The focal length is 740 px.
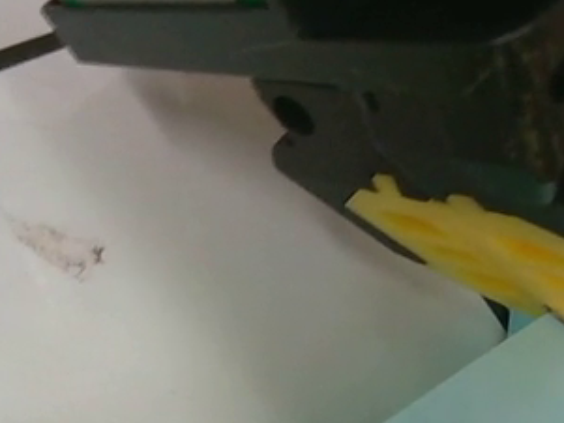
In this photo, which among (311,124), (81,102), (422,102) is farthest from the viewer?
(81,102)

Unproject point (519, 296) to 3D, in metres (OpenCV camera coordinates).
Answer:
(0.039, 0.014, 0.116)

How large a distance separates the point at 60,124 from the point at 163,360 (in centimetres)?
4.6

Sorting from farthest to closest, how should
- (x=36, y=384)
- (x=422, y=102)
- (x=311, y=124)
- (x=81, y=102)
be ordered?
(x=81, y=102) → (x=36, y=384) → (x=311, y=124) → (x=422, y=102)

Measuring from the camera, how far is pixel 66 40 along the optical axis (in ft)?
0.341

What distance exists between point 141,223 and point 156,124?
0.020m

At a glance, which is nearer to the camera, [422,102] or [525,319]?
[422,102]

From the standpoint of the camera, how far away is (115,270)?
13.1cm

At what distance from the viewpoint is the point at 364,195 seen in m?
0.099

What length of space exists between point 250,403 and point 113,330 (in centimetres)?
2.7

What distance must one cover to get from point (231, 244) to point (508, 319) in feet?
0.210

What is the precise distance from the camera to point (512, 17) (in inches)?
2.27

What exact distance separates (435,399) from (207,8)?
0.096 m

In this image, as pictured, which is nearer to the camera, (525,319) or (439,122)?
(439,122)

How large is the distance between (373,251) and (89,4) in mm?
78

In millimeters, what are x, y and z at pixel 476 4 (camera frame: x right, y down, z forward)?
(16, -17, 62)

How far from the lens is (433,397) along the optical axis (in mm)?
144

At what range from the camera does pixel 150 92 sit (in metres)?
0.147

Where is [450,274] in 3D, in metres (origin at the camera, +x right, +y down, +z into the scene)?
(0.028, 0.011, 0.122)

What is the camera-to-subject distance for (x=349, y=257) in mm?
149

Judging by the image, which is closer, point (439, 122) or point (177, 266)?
point (439, 122)

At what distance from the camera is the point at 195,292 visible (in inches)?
5.32

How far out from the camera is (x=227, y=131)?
0.491 ft
